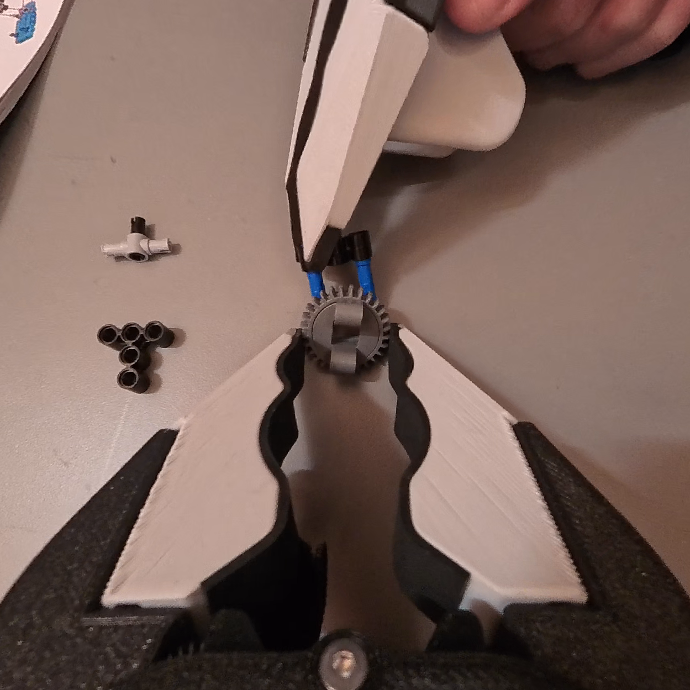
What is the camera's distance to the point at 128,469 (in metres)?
0.082

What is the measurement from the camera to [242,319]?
0.528 feet

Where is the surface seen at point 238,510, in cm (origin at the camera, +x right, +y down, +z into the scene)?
(-1.8, 2.8, 7.3)

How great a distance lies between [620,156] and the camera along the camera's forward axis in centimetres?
17.2

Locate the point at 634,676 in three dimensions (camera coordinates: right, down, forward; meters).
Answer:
(0.035, 0.041, 0.051)

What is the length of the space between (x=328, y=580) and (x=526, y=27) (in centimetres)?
18.4

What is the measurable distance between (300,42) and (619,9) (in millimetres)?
119

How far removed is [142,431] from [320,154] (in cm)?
10.5

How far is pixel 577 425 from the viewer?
0.465ft

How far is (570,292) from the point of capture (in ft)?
0.512

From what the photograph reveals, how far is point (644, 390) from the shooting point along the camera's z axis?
144mm

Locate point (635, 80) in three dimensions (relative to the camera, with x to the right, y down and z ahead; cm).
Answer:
(11.4, -10.2, 18.3)

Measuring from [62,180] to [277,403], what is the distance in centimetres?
15.1

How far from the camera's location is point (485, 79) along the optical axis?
12.9 centimetres

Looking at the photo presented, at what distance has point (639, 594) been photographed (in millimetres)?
60

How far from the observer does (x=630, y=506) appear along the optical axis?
133 millimetres

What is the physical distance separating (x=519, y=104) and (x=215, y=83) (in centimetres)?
12.6
